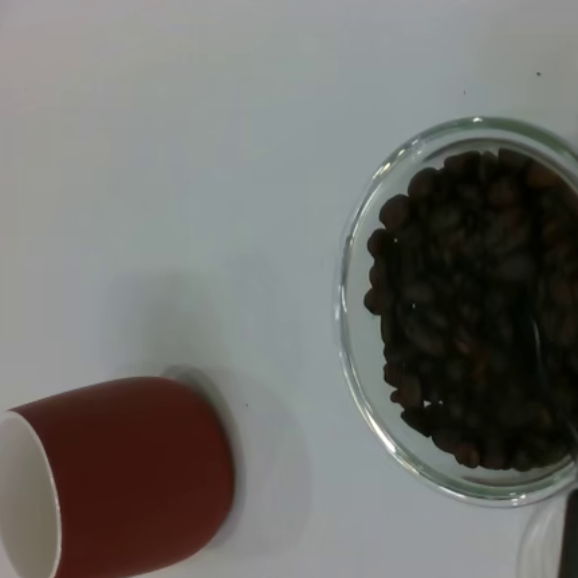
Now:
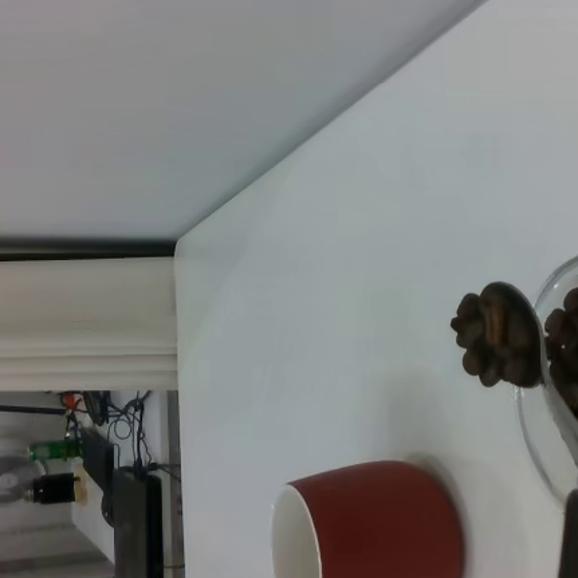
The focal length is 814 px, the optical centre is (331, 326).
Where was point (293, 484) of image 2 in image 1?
[19, 411]
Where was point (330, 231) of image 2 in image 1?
[65, 90]
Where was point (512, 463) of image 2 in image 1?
[296, 379]
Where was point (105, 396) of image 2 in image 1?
out of view
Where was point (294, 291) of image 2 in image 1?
[17, 165]
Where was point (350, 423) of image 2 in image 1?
[93, 329]
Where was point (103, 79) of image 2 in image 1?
out of view
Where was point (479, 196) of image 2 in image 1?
[263, 55]
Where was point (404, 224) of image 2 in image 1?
[164, 86]
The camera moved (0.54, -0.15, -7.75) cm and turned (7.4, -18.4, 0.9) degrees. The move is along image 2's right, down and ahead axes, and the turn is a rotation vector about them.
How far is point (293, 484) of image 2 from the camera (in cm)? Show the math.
Same point in image 1: (19, 411)
Lens distortion: small
Without the rotation = (19, 411) rotated by (-7.4, 18.4, -0.9) degrees = (293, 514)
Parallax in y = 514 − 484 = 30 px
Pixels from centre = 514 − 326 = 188 px
Depth = (focal length × move down − pixels from centre × move ahead) / parallax = (814 × (-0.15) − 188 × (-7.75)) / 30 = (-122.1 − (-1457)) / 30 = 1334.9 / 30 = 44.5 cm
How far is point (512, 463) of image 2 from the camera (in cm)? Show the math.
Same point in image 1: (296, 379)
Lens distortion: small
Without the rotation = (296, 379) rotated by (-7.4, 18.4, -0.9) degrees = (567, 490)
Parallax in x = 567 − 512 = 55 px
Pixels from centre = 567 − 331 = 236 px
Depth = (focal length × move right − pixels from centre × move ahead) / parallax = (814 × 0.54 − 236 × (-7.75)) / 55 = (439.56 − (-1829)) / 55 = 2268.56 / 55 = 41.2 cm
